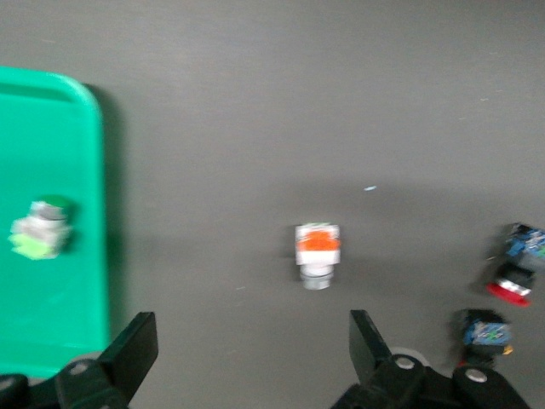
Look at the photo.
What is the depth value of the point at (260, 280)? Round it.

37 cm

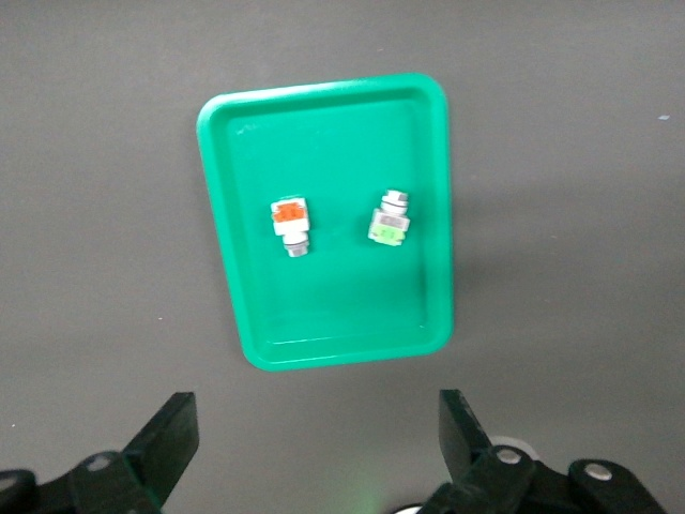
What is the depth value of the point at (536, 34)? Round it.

44 cm

